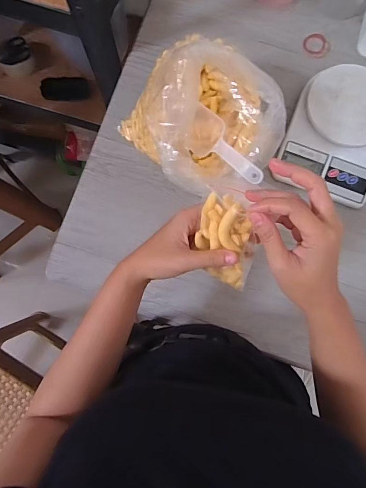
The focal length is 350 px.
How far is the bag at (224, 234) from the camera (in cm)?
34.6
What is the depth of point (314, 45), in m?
0.606
